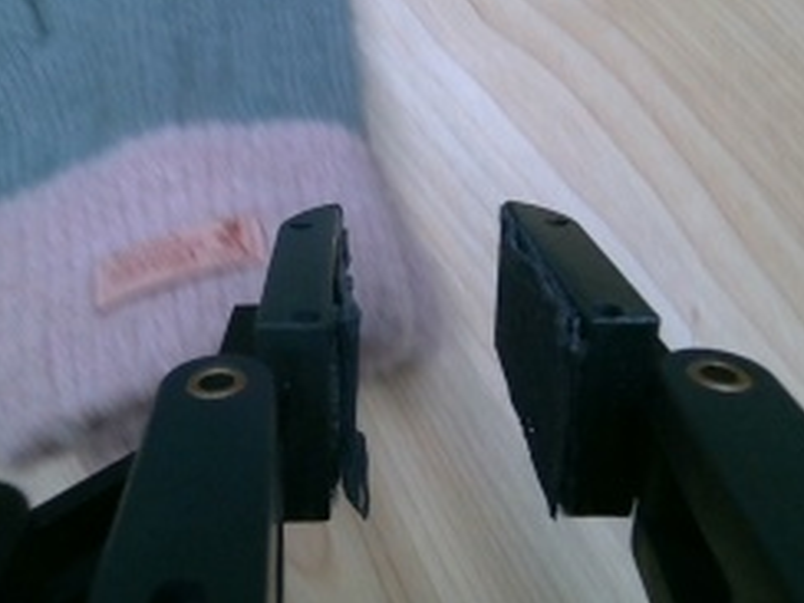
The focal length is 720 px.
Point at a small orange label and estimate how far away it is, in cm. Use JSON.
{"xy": [215, 248], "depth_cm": 13.2}
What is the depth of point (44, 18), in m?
0.181
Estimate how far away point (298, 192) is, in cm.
14.2
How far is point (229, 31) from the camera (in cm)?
18.4
